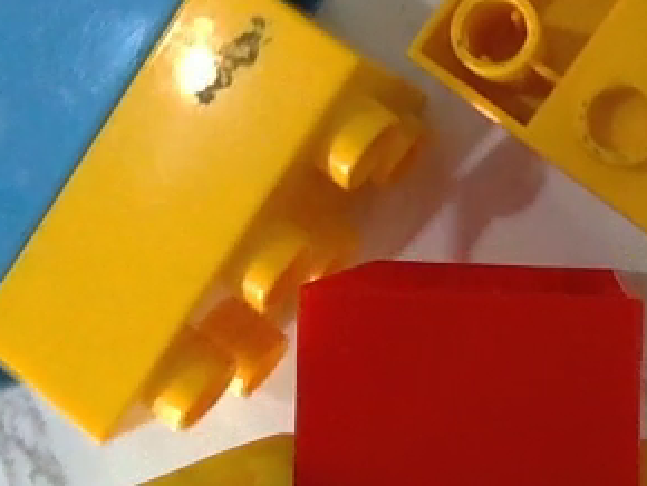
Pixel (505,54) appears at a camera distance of 9.7 centimeters.
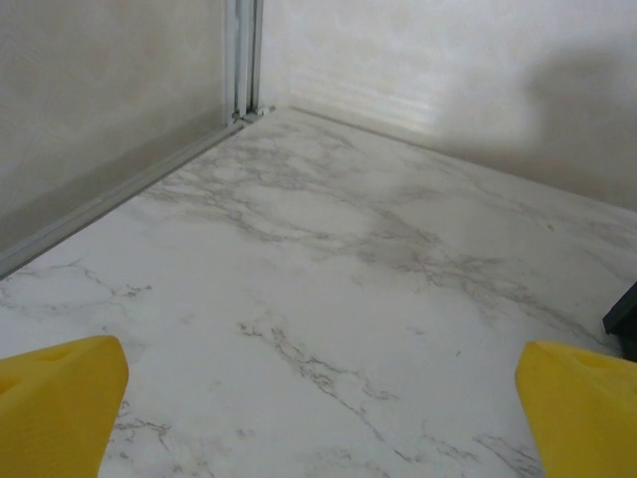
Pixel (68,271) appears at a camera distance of 24.7 centimeters.
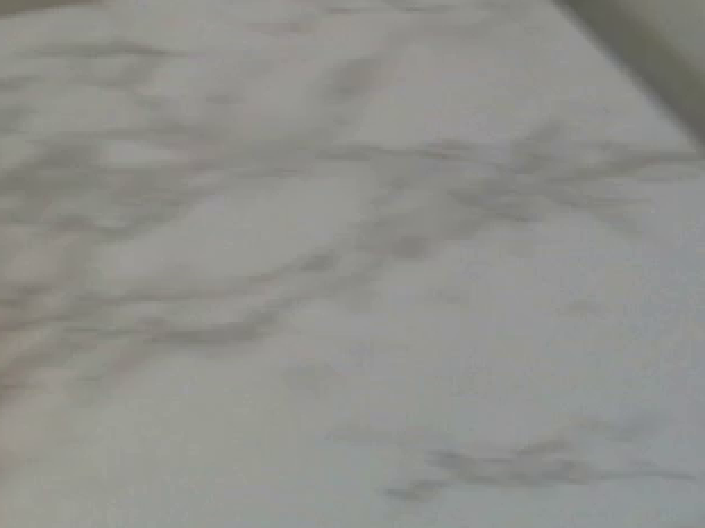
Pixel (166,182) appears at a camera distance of 39.6 centimeters.
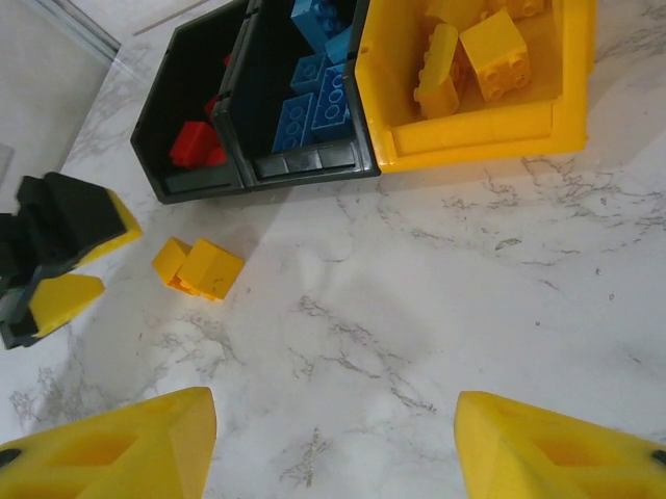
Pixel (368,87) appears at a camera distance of 25.1 centimeters.
